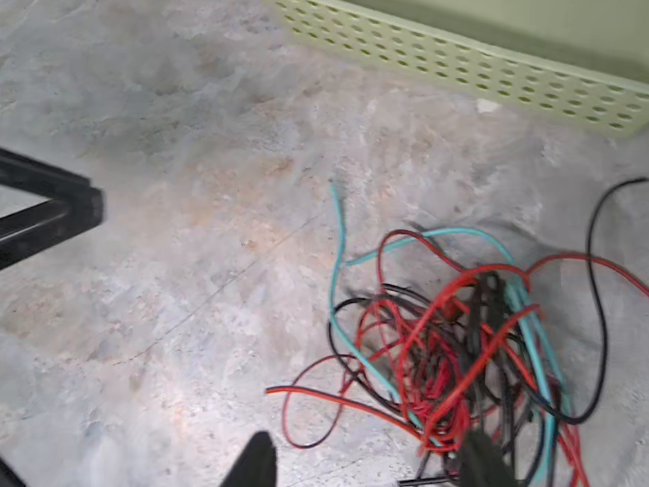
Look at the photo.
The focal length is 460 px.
Depth estimate for pixel (x=515, y=238), please. Measure in cm. Tell me briefly.

About 31.2 cm from the camera.

Can you tell how far pixel (x=446, y=370) is from the camera (cm)? Tell me briefly.

Estimated at 29.3 cm.

Pixel (x=9, y=390) is less than 20 cm from camera, true? Reply YES or NO.

NO

How much is the distance from pixel (x=446, y=370) to pixel (x=0, y=361) (cm)? Tell me briefly.

About 33.5 cm, straight-line.

Looking at this photo, what's the depth of pixel (x=134, y=294) (cm)? Tell me briefly.

It's roughly 36.8 cm from the lens.

Quick one: depth of pixel (x=321, y=294) (cm)? Tell me briefly.

About 33.6 cm from the camera.

